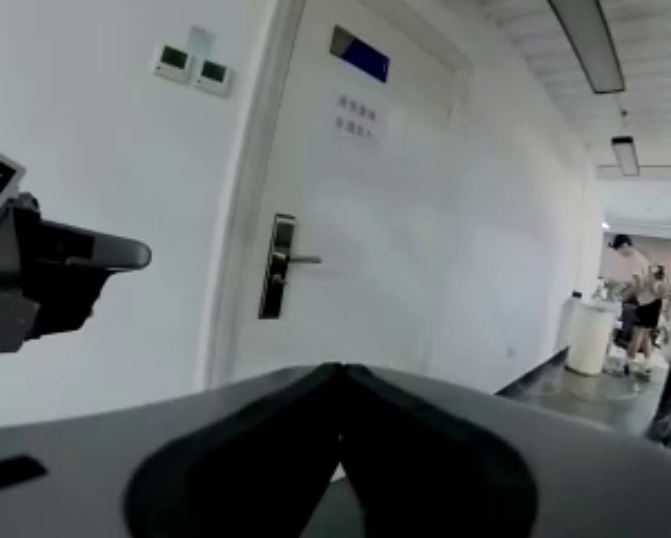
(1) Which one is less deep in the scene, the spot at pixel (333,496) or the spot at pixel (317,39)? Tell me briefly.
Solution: Looks like the spot at pixel (317,39).
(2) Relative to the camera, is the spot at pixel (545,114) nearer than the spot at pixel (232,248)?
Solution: No.
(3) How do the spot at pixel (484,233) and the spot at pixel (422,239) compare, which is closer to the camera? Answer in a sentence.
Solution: The spot at pixel (422,239) is closer.
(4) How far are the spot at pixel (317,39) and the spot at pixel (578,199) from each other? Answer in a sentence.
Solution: It's about 3.38 meters.
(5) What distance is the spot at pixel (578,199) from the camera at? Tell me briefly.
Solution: Somewhere near 3.02 meters.
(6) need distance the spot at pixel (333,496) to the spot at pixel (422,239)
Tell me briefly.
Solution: About 1.17 meters apart.
